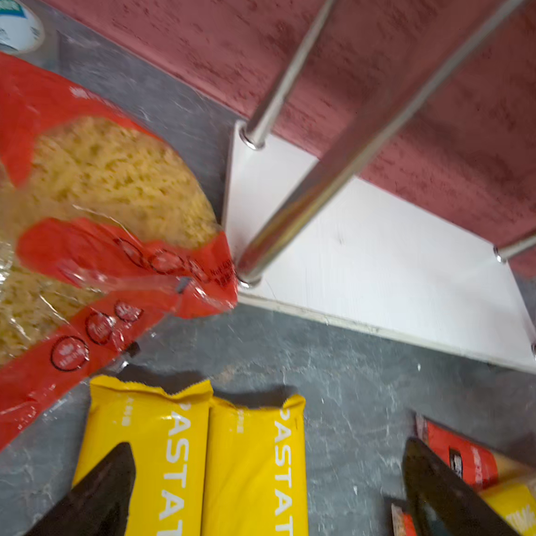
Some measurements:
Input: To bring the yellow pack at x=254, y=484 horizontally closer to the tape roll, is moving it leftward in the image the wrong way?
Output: no
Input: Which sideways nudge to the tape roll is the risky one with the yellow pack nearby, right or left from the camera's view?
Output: right
